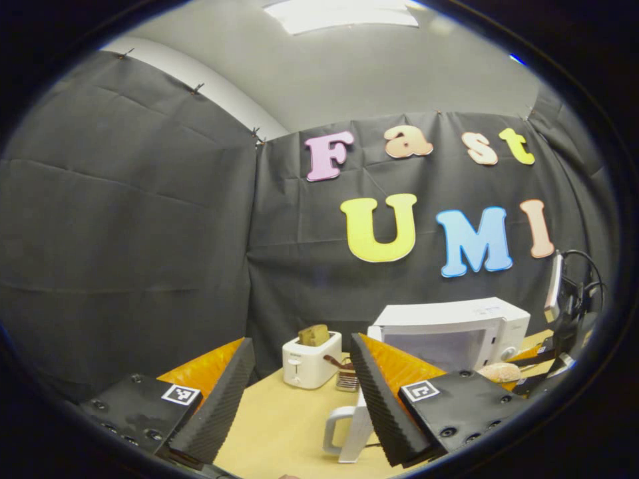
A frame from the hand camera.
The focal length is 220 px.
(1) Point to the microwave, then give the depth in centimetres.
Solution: 472,320, 39.0 cm
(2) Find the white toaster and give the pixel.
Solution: 310,362
